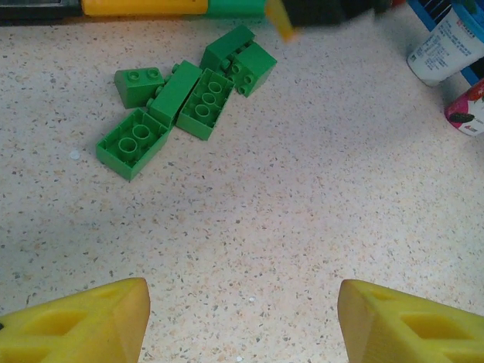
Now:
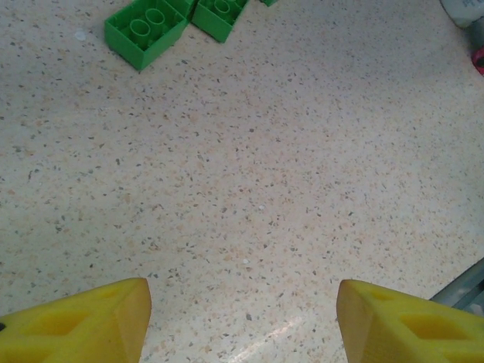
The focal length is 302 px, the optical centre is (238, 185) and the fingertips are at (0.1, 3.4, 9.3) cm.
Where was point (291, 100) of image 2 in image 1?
[274, 185]
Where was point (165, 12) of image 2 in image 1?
[150, 126]
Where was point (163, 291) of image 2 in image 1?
out of view
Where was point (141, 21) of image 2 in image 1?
[128, 138]
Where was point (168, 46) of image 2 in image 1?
[155, 152]
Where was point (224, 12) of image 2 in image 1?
[205, 116]
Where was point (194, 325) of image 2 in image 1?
out of view
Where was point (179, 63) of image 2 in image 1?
[166, 165]
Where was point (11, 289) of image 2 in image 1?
out of view
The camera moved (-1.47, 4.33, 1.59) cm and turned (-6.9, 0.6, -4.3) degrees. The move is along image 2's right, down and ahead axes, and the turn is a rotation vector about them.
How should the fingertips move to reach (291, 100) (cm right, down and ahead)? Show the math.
In image 1: (274, 185)
Lens distortion: small
Without the rotation = (274, 185) rotated by (6.9, -0.6, 4.3) degrees = (272, 151)
Parallax in y = 151 − 100 = 51 px
Pixels from centre = 151 − 185 = -34 px
Depth = (focal length × move down − pixels from centre × move ahead) ÷ parallax = (302 × 4.33 − (-34) × 1.59) ÷ 51 = (1307.66 − (-54.06)) ÷ 51 = 1361.72 ÷ 51 = 26.7 cm
Right of the camera = (x − centre x) × depth ÷ focal length = (291 − 238) × 26.7 ÷ 302 = 4.7 cm
Down from the camera = (y − centre y) × depth ÷ focal length = (100 − 185) × 26.7 ÷ 302 = -7.5 cm
From the fingertips = (right, down, depth) − fingertips = (4.7, -7.5, 26.7) − (0.1, 3.4, 9.3) = (4.6, -10.9, 17.4) cm
Between the fingers? no
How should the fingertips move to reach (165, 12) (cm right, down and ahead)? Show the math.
In image 1: (150, 126)
Lens distortion: small
Without the rotation = (150, 126) rotated by (6.9, -0.6, 4.3) degrees = (150, 80)
Parallax in y = 80 − 12 = 68 px
Pixels from centre = 80 − 185 = -105 px
Depth = (focal length × move down − pixels from centre × move ahead) ÷ parallax = (302 × 4.33 − (-105) × 1.59) ÷ 68 = (1307.66 − (-166.95)) ÷ 68 = 1474.61 ÷ 68 = 21.7 cm
Right of the camera ≈ -5.4 cm
Down from the camera ≈ -12.5 cm
From the fingertips = (right, down, depth) − fingertips = (-5.4, -12.5, 21.7) − (0.1, 3.4, 9.3) = (-5.5, -15.9, 12.4) cm
Between the fingers? no
